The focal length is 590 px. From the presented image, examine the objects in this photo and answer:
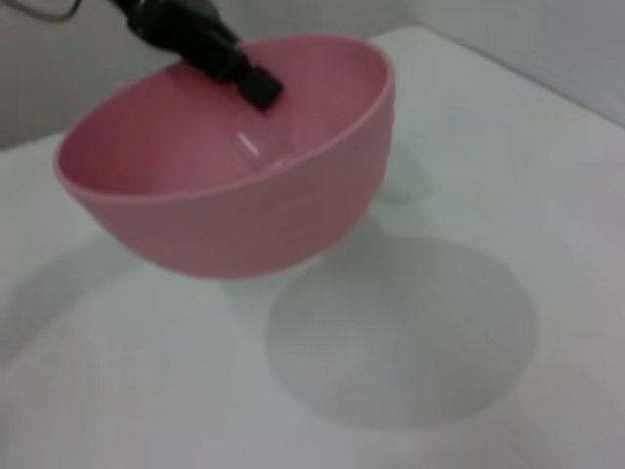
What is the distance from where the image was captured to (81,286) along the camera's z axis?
0.43m

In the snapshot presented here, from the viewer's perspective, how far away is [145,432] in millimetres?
317

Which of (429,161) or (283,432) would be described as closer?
(283,432)

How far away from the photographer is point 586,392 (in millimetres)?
291

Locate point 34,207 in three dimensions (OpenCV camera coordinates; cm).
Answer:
(-25.2, -2.5, 52.9)

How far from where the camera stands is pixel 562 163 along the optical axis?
0.44 metres

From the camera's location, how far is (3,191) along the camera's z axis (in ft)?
1.85

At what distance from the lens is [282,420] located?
1.009 ft

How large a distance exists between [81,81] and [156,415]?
1.21 m

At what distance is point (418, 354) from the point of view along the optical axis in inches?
12.86

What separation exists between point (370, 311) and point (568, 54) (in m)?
0.29

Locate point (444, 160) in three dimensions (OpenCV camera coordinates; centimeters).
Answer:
(10.1, -6.0, 47.4)

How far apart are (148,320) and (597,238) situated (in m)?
0.29

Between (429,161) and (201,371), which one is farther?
(429,161)

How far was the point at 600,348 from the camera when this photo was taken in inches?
12.22

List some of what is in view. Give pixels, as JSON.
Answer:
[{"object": "bowl", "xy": [245, 195]}]

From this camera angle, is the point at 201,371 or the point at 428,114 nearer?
the point at 201,371

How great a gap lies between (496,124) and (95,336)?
35.6 centimetres
